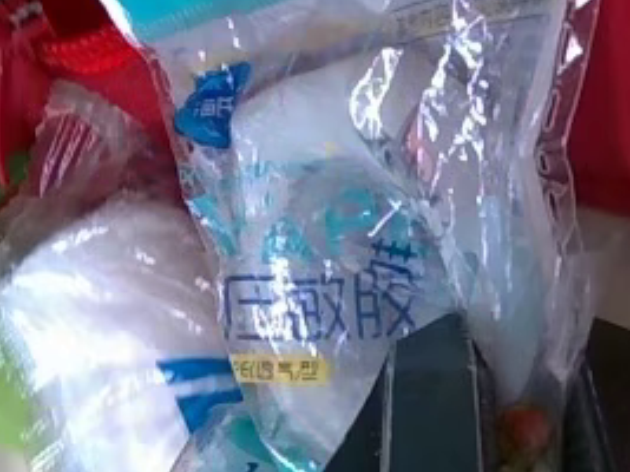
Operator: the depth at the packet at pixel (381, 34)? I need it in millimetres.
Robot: 95 millimetres
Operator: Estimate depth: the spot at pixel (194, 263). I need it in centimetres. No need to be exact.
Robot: 12 centimetres
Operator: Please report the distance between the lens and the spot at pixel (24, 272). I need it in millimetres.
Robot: 133 millimetres
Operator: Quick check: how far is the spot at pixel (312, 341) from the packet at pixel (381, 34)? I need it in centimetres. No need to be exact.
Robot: 3 centimetres
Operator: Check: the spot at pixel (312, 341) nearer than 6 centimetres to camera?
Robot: nope
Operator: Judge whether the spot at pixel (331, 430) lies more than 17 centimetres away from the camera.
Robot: nope
